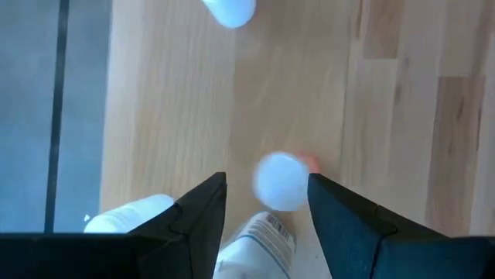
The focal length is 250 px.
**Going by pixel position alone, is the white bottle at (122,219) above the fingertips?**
no

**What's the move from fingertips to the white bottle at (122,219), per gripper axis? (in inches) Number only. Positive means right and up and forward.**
-3.4, -1.6, +1.1

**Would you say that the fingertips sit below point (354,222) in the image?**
no

